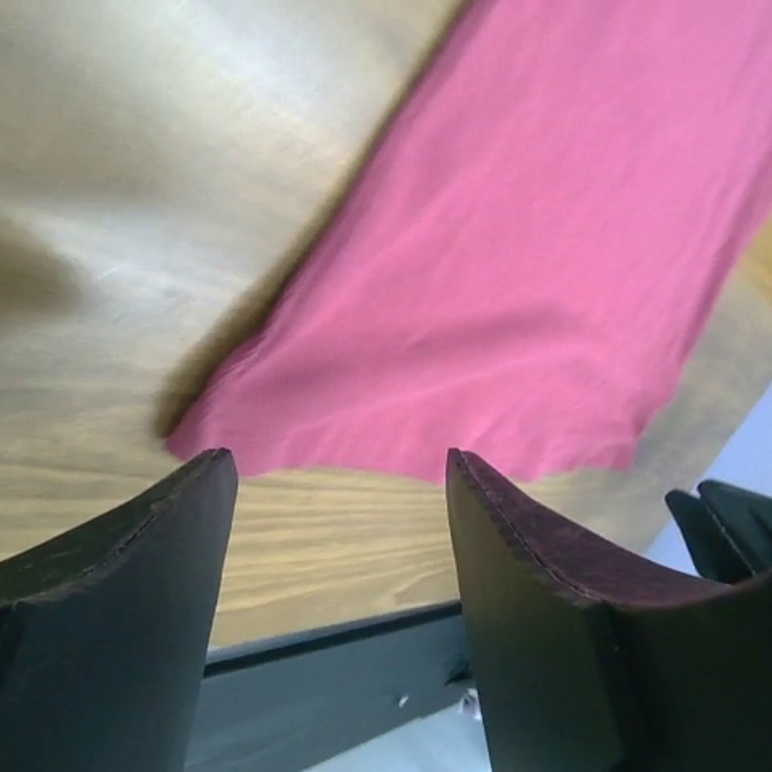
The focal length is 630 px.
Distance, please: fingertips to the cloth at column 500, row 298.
~15.9 cm
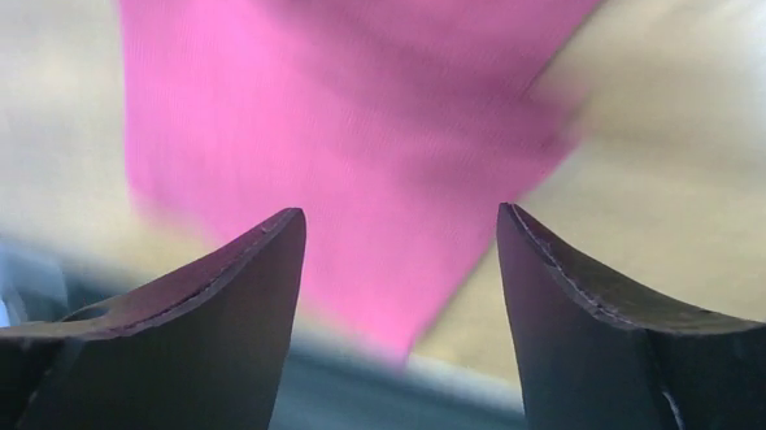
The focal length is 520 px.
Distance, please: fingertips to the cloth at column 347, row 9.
~9.1 cm
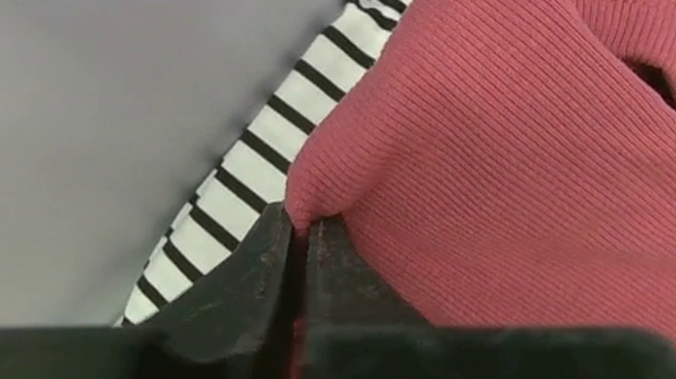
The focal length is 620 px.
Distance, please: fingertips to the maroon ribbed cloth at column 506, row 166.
~5.0 cm
